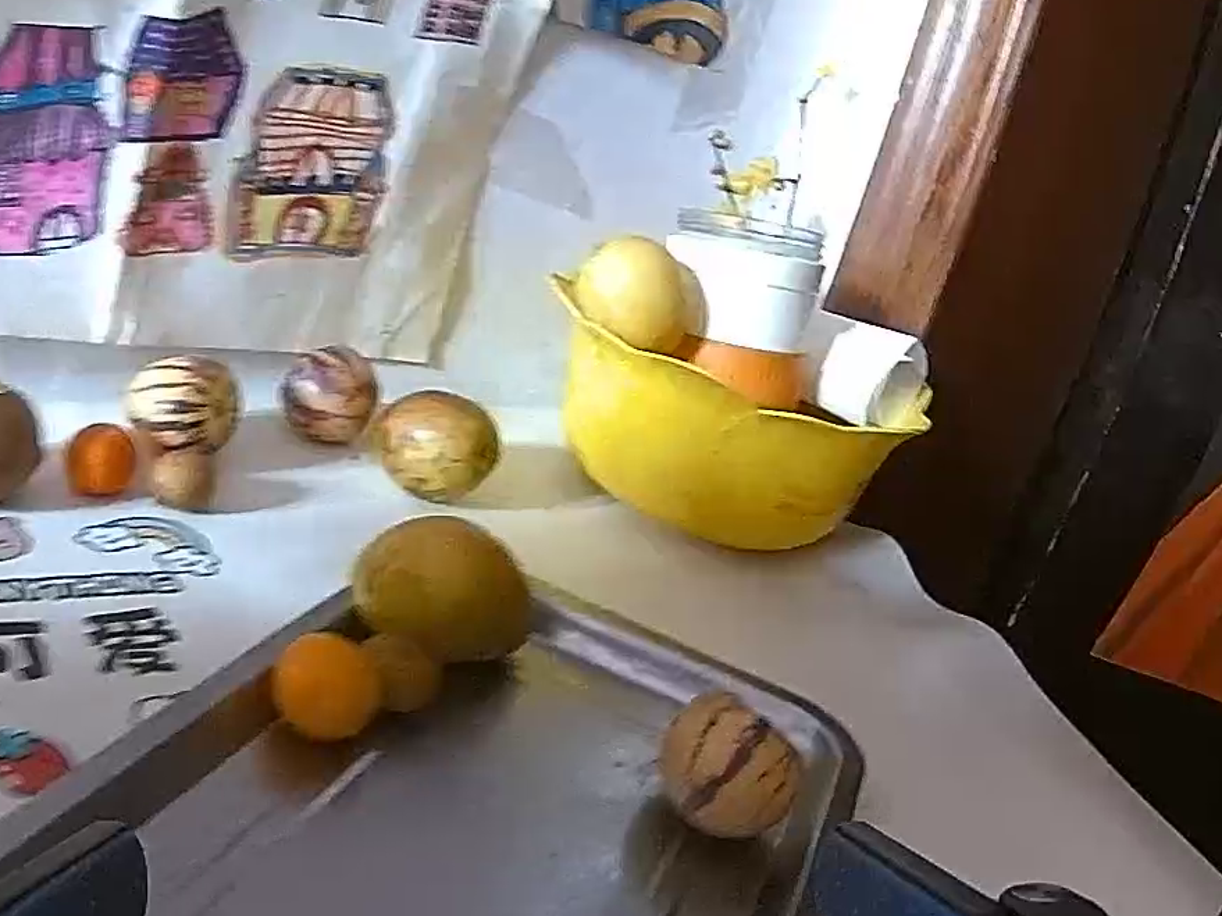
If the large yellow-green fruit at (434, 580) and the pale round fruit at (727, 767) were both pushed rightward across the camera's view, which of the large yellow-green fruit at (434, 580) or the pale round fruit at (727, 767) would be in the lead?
the pale round fruit
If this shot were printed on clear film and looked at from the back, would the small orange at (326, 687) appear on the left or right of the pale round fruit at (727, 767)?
right
